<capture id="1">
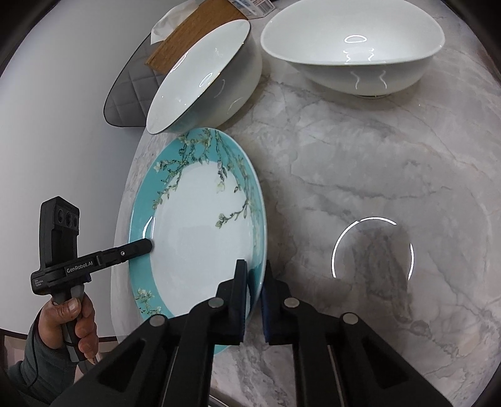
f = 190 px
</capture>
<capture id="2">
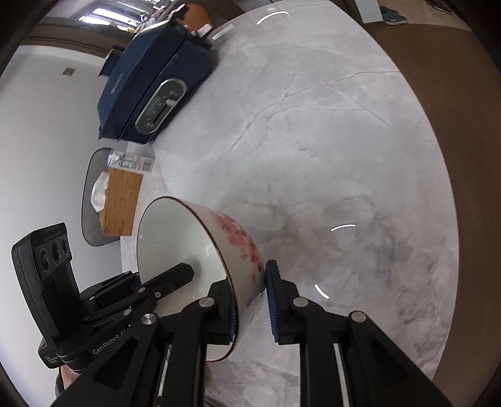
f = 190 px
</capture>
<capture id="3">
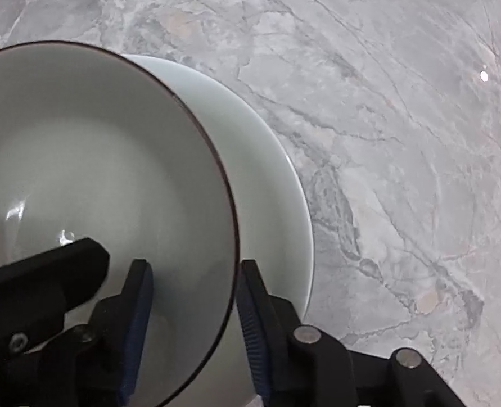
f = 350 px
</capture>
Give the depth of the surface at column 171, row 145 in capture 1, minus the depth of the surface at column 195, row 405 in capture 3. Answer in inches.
3.0 in

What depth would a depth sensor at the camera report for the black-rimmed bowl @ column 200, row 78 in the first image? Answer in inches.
about 7.7 in

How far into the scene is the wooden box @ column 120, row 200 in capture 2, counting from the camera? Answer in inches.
about 16.9 in

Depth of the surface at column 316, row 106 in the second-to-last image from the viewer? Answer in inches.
about 7.6 in

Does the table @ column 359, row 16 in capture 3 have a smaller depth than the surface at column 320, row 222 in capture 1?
no

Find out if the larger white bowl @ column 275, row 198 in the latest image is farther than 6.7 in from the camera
no

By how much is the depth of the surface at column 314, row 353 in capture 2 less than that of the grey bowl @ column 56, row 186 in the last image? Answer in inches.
2.8 in

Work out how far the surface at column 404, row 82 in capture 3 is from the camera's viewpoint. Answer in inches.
about 8.5 in

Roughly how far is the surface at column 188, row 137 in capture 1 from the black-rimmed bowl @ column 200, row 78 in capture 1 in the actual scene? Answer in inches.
about 4.1 in

